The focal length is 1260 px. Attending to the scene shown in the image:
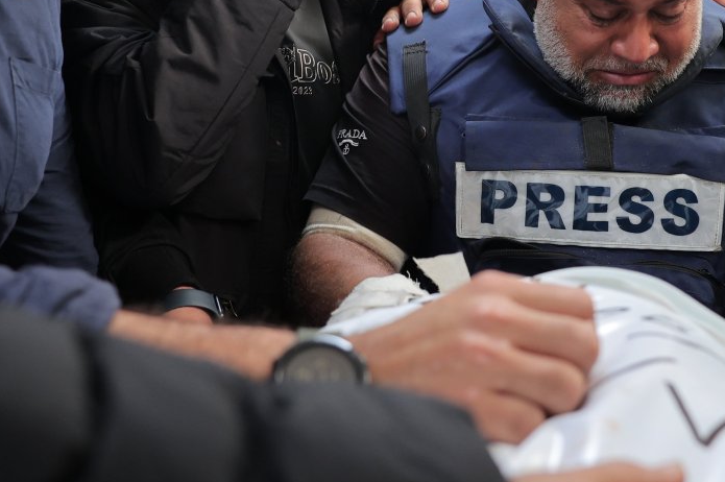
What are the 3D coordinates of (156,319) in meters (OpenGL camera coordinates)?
(-0.23, -0.09, -1.47)

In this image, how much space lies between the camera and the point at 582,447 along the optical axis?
110 cm

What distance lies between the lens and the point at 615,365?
1.21 metres

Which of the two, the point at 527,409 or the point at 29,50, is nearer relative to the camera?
the point at 527,409

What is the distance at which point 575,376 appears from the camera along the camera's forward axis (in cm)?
119

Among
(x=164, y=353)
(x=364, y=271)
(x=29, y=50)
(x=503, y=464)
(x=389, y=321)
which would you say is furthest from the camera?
(x=364, y=271)

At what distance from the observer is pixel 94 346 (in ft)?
2.14

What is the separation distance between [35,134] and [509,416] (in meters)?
0.95

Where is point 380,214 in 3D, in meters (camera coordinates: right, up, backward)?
(0.03, 0.05, -2.33)

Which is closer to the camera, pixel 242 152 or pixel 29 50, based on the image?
pixel 29 50

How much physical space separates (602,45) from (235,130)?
0.68m

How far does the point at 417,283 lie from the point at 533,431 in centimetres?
130

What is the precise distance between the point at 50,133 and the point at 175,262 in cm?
37

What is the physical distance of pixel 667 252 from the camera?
2201 mm

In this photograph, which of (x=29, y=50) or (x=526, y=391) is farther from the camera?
(x=29, y=50)

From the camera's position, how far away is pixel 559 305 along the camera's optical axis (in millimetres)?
1273

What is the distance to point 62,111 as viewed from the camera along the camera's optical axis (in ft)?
6.68

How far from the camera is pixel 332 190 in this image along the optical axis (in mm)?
2348

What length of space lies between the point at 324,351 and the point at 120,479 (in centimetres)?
70

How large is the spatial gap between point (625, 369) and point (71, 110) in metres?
1.26

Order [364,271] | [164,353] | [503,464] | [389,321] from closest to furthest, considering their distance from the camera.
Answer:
[164,353] → [503,464] → [389,321] → [364,271]

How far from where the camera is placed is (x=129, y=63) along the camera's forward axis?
2.08 meters

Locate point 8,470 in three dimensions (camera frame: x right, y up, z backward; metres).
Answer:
(-0.16, -0.10, -0.59)
